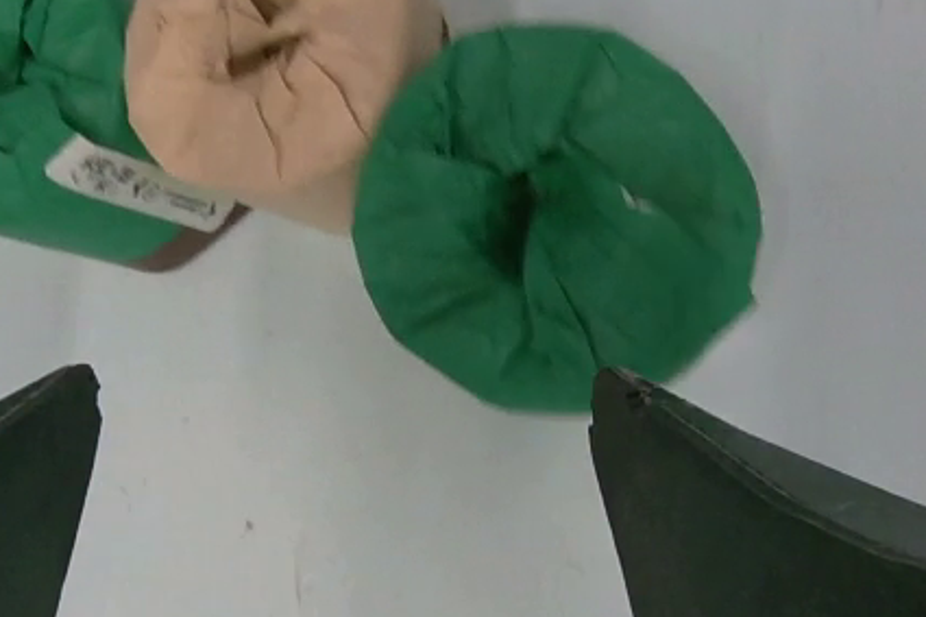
Query: In image terms, which way, right or left, should the gripper shift to go from the tan roll at column 282, row 25 over to the green roll at column 558, row 227?
Result: right
Query: Were the tan roll at column 282, row 25 and the green roll at column 558, row 227 swapped, would the camera then see the green roll at column 558, row 227 to the right or left of the tan roll at column 282, row 25?
Result: left
